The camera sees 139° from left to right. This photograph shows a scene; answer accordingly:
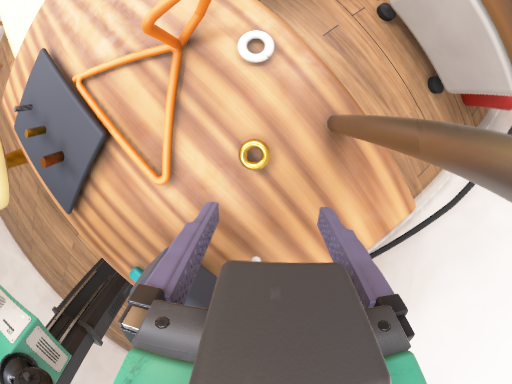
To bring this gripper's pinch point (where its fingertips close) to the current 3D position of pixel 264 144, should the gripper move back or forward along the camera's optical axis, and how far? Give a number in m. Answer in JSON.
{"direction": "forward", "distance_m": 0.105}

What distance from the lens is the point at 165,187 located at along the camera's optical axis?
31.0 centimetres

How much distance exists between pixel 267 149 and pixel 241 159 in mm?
37

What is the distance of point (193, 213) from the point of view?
0.324 meters

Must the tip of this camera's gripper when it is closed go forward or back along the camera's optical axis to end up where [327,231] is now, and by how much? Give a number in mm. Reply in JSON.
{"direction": "back", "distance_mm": 30}

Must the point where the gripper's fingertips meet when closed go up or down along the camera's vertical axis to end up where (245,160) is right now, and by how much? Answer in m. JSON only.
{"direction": "up", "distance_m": 0.060}

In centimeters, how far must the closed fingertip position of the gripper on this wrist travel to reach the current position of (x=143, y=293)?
11.6

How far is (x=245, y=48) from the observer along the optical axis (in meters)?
0.228

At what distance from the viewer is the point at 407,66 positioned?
83.5 cm

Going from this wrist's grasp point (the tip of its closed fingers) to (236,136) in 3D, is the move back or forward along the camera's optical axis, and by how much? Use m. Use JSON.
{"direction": "forward", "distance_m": 0.112}

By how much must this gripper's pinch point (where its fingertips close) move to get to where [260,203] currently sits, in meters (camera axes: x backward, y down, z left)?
(-0.145, -0.001, 0.004)

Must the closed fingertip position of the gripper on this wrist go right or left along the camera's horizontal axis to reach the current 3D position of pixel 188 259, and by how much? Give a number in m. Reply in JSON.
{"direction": "left", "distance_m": 0.043}

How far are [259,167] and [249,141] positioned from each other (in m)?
0.037

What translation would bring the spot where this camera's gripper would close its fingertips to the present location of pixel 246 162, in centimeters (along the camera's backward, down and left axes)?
(-11.3, -5.7, 2.3)

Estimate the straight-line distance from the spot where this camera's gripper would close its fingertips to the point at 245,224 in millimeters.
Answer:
164

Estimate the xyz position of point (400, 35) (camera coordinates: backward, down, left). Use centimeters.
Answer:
(-76.9, -89.9, -83.0)

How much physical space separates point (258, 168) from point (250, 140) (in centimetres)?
4.0

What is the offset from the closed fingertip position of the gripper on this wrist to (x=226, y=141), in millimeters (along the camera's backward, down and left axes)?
(-115, -87, 51)

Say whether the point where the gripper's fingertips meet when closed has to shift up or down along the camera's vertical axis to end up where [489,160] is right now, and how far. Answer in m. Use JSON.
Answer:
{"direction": "up", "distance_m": 0.030}

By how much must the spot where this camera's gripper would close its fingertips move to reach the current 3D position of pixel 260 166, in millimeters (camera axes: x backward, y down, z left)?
(-114, -52, 4)
